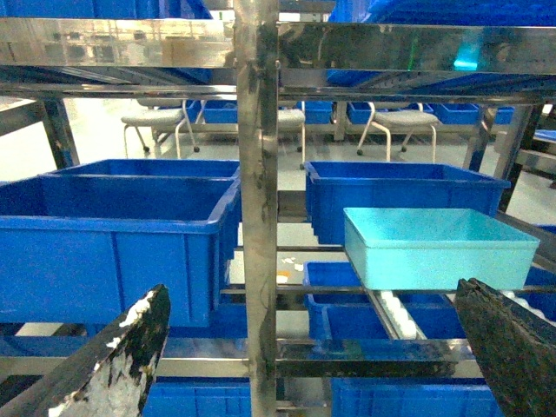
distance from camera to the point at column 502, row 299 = 8.3cm.
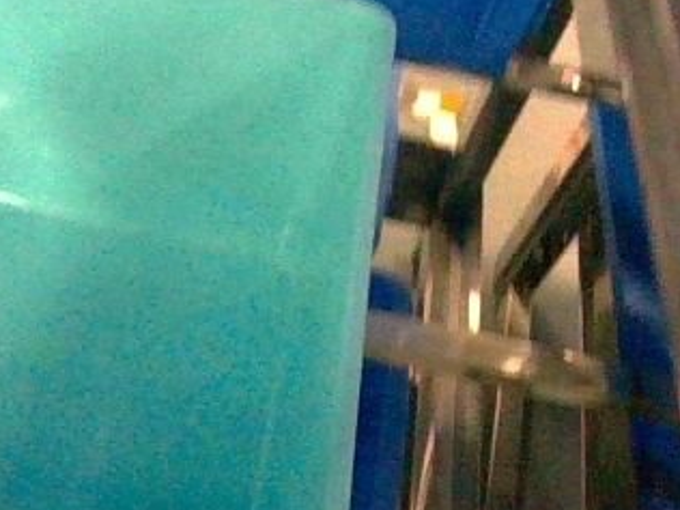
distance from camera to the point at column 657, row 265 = 38.5cm.
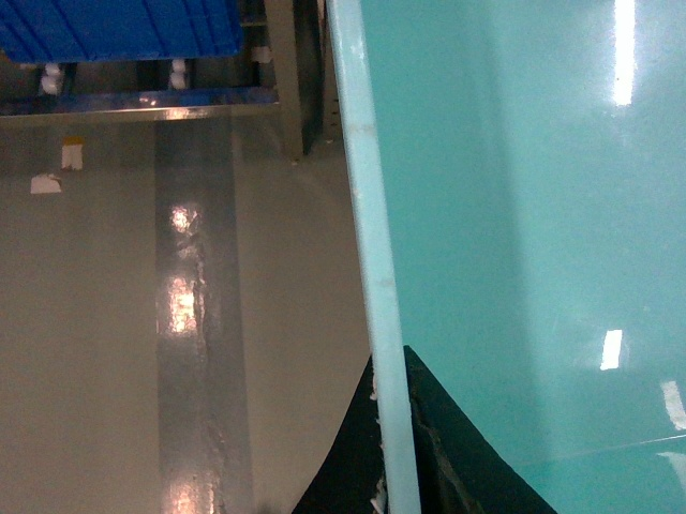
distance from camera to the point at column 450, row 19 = 17.0cm.
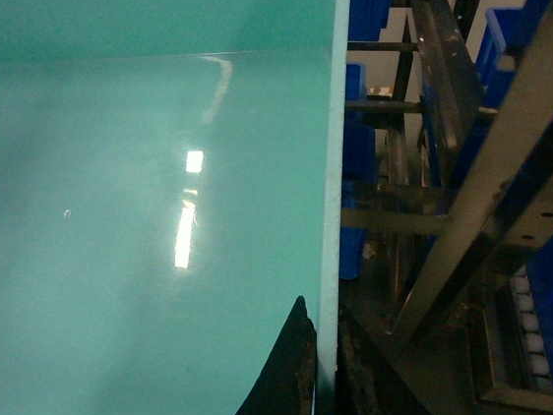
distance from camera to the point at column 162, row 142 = 21.1cm.
